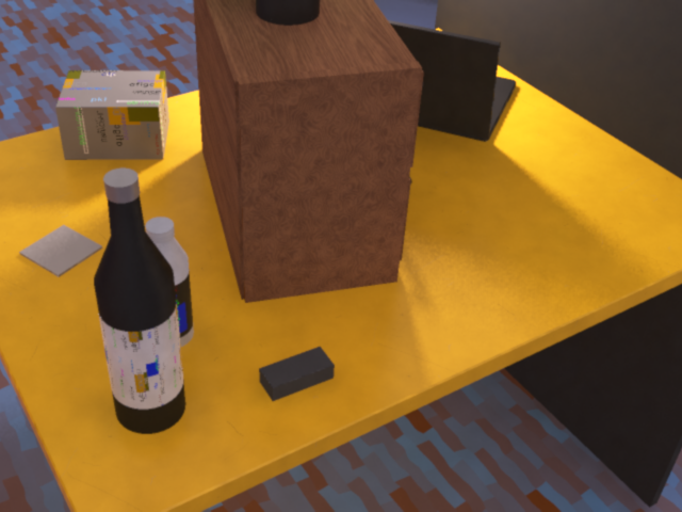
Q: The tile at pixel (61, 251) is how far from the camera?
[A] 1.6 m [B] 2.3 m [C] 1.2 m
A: C
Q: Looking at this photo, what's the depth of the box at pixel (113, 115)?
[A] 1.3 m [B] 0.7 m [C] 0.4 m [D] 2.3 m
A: A
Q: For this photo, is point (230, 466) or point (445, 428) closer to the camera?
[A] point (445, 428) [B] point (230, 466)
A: B
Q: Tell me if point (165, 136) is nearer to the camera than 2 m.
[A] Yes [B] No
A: A
